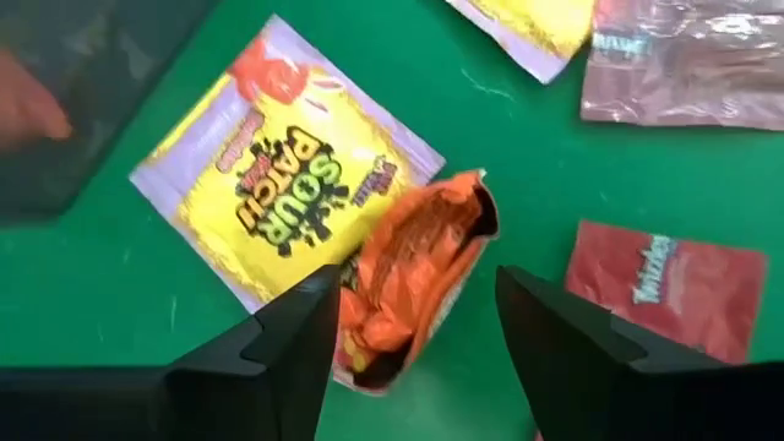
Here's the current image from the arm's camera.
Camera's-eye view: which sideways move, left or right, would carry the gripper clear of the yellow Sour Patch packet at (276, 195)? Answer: right
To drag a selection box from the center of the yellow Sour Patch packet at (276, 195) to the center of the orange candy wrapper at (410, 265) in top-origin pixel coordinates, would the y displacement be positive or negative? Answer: positive
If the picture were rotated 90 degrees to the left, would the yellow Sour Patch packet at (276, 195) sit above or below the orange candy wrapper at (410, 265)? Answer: below
